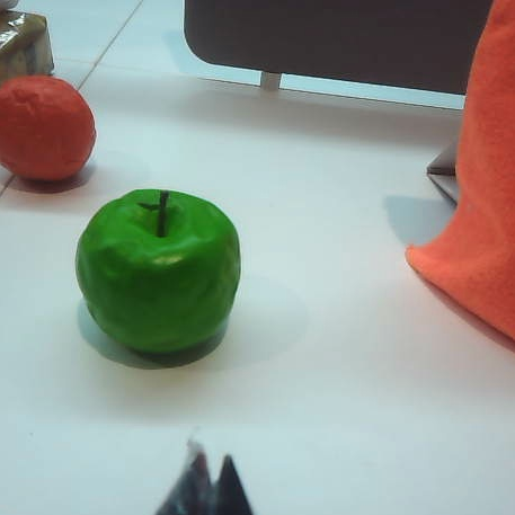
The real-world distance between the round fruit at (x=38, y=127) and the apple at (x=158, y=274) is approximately 0.184 m.
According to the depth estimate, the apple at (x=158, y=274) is 0.223 m from the camera.
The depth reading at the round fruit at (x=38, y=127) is 0.341 m.
